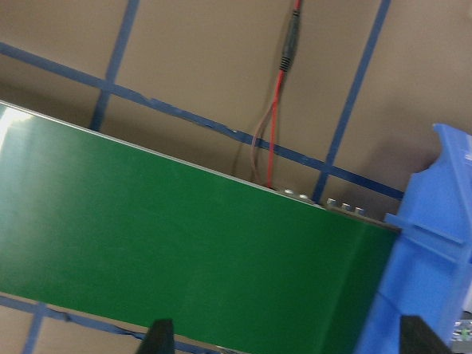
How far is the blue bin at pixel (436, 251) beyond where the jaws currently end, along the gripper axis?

around 15.6 centimetres

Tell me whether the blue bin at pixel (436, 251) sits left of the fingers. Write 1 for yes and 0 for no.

0

